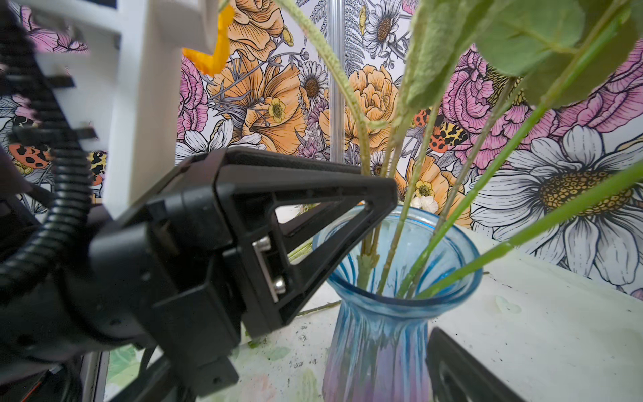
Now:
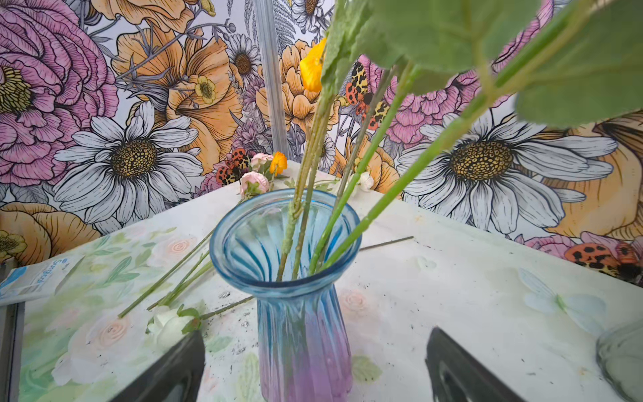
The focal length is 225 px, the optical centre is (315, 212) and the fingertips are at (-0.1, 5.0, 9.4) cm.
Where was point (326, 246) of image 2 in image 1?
[420, 267]
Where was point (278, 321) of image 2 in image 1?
[355, 330]
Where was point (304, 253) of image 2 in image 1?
[391, 272]
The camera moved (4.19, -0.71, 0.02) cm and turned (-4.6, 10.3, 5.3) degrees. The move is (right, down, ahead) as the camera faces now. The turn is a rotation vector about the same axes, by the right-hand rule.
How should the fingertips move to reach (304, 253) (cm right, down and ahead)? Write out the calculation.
In image 1: (391, 272)
Lens distortion: small
Corrected for the turn = (391, 272) rotated by (4.6, -10.3, -5.3) degrees = (351, 246)
Disparity in x = 351 - 304 = 47 px
Pixels from centre = 351 - 315 = 36 px
Depth = (focal length * move right - pixels from centre * move ahead) / disparity = (225 * 4.19 - 36 * 0.02) / 47 = (942.75 - 0.72) / 47 = 942.03 / 47 = 20.0 cm
Right of the camera ≈ -1.0 cm
Down from the camera ≈ 3.4 cm
From the fingertips = (right, down, depth) - fingertips = (-1.0, 3.4, 20.0) - (-0.1, 5.0, 9.4) = (-0.9, -1.6, 10.6) cm
Would closing now pinch that exact spot? no
